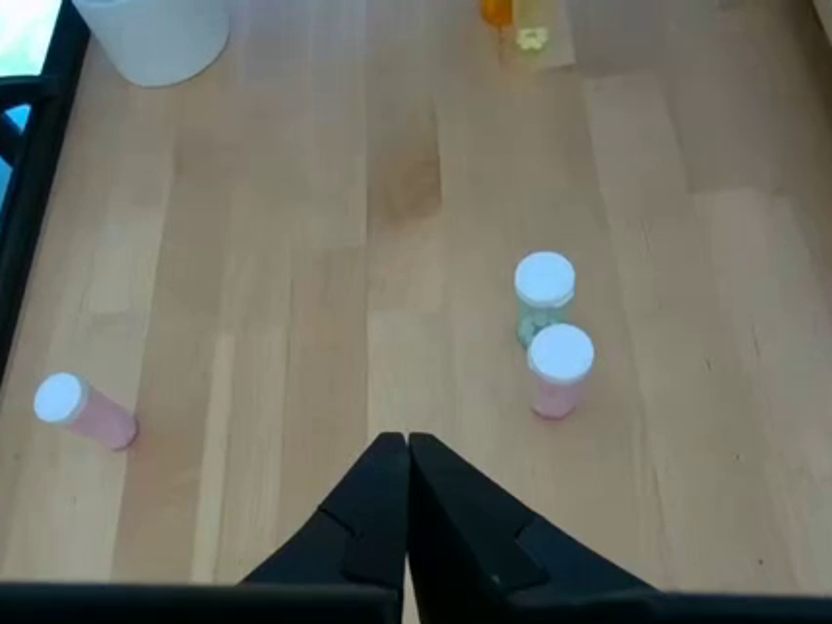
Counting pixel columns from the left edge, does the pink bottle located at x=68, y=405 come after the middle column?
no
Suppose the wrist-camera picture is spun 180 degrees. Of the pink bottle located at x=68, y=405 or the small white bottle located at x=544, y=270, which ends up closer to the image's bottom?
the small white bottle
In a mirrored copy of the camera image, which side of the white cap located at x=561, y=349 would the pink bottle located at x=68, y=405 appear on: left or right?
right
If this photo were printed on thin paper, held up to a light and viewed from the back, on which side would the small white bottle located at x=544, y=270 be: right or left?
left
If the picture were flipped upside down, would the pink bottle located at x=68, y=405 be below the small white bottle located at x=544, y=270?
no
